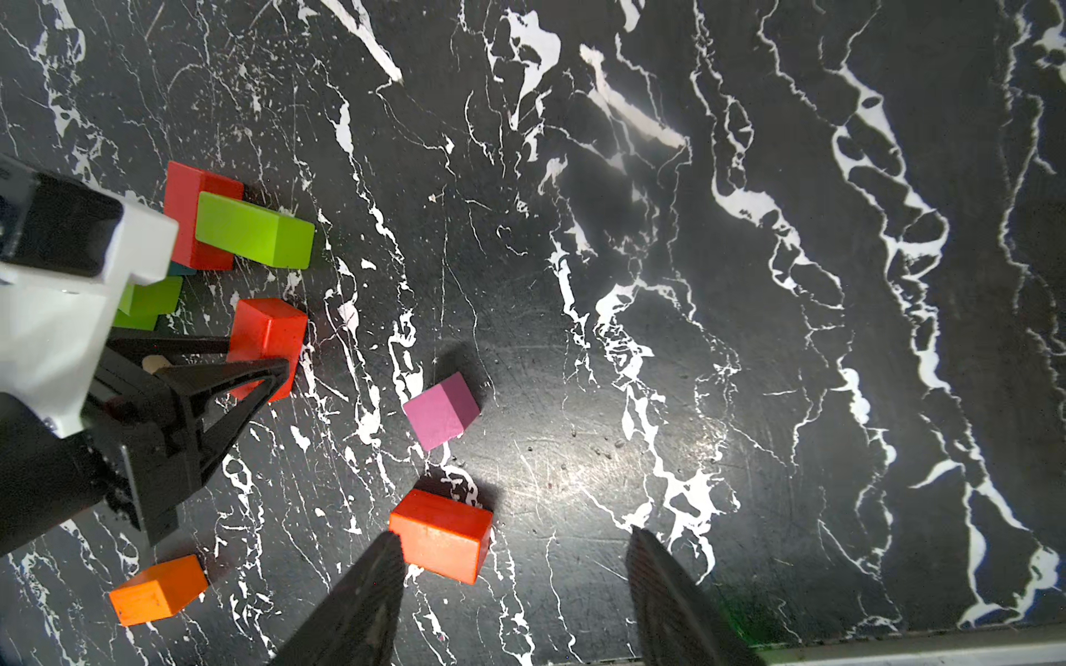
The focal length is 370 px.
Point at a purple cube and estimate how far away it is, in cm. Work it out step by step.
Location: (440, 409)
Opposite edges: (413, 428), (472, 395)
Apparent span = sqrt((472 - 413)^2 + (428 - 395)^2) = 68 px
True span: about 3.9 cm
Depth = focal length * true span / apparent span = 370 * 3.9 / 68 = 21.2 cm
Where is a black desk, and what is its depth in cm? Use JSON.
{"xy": [749, 289], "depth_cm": 19.8}
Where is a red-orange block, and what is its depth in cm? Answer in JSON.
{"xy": [440, 534], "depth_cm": 22.3}
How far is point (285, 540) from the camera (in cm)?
29.0
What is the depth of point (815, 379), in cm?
19.6
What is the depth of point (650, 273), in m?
0.207
